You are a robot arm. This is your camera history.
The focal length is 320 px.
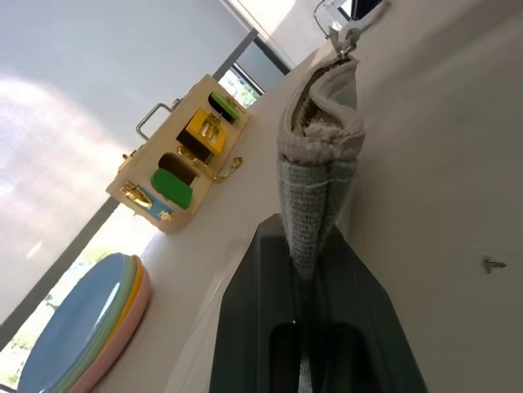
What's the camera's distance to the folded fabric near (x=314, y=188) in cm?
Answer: The depth is 6.1 centimetres.
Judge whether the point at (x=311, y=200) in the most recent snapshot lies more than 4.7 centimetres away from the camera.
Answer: yes
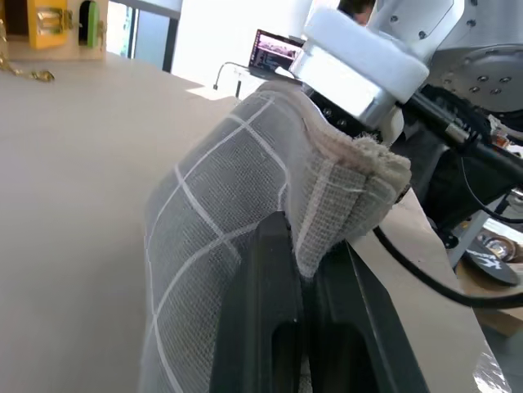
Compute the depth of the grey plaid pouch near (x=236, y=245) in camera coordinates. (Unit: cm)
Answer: I'd say 9.7 centimetres.
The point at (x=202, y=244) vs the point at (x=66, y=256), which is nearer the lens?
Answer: The point at (x=202, y=244) is the nearer one.
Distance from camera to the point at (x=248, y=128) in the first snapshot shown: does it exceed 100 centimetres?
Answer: no
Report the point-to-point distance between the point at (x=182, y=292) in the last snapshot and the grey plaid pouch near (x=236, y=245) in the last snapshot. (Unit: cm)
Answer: Roughly 2.0 centimetres in a straight line.
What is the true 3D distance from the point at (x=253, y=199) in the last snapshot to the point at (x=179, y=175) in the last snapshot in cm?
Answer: ~4.2 centimetres
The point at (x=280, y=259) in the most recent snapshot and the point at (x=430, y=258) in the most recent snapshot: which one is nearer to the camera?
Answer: Pretty sure it's the point at (x=280, y=259) in the most recent snapshot.
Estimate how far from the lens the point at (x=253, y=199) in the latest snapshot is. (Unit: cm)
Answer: About 10.8 centimetres from the camera.
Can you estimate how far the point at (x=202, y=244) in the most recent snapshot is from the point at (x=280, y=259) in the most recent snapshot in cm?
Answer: Roughly 4.3 centimetres.
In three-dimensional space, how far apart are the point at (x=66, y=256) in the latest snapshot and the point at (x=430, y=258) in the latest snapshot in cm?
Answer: Around 27.8 centimetres, point to point.
